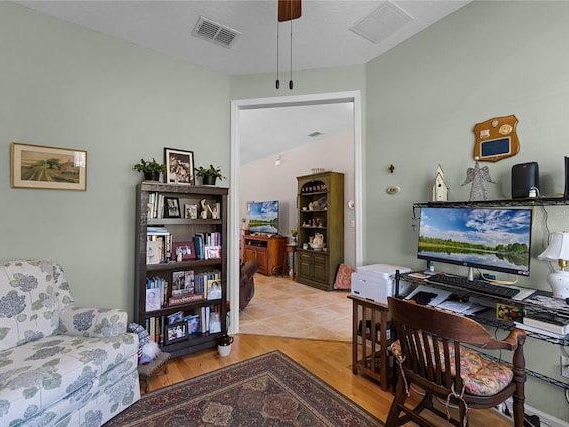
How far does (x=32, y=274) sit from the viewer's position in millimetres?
1972

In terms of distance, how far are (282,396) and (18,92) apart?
309 centimetres

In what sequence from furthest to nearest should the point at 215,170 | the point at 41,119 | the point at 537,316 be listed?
the point at 215,170, the point at 41,119, the point at 537,316

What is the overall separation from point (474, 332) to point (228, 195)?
2513 mm

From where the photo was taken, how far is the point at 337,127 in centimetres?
523

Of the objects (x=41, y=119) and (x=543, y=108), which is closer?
(x=543, y=108)

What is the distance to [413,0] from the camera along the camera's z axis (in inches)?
86.6

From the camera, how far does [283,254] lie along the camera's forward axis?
6.56 m

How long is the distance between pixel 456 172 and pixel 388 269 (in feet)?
3.13

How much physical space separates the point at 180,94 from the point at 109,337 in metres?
2.37

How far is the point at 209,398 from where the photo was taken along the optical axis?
2026 mm

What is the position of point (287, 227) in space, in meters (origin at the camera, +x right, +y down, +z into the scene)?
(0.05, 0.33, 6.77)

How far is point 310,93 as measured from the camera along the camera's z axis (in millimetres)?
3130

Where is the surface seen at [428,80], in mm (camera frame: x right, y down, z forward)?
(1251, -1160, 2510)

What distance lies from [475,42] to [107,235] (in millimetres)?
3429

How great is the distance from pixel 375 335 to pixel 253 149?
5.20 metres

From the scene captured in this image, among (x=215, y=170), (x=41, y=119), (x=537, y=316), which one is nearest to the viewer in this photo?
(x=537, y=316)

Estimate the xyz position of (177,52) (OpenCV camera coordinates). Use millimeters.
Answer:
(-1091, -1638, 2831)

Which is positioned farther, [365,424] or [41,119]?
[41,119]

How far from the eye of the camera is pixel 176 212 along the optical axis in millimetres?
2776

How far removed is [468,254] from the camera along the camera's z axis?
2080mm

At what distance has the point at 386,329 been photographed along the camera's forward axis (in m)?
2.24

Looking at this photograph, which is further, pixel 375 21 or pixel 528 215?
pixel 375 21
